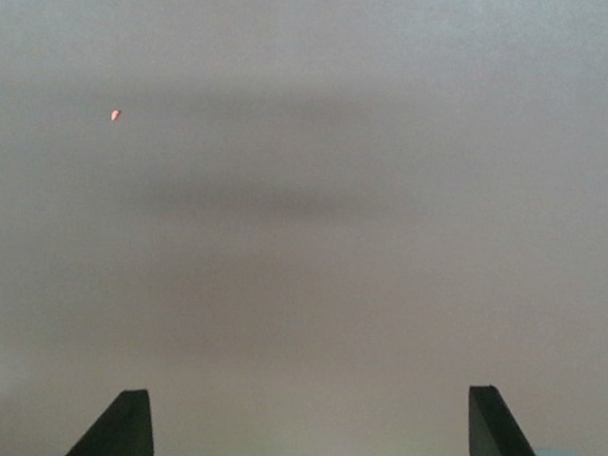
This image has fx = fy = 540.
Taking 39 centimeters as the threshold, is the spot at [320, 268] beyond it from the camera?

Yes

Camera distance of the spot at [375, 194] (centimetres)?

59.4

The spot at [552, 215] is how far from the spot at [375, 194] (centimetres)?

19.4

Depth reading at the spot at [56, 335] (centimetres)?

73.7

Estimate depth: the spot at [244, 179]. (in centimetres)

61.5

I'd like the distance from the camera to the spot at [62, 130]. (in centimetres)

63.5

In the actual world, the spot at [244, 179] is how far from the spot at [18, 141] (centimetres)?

27.2

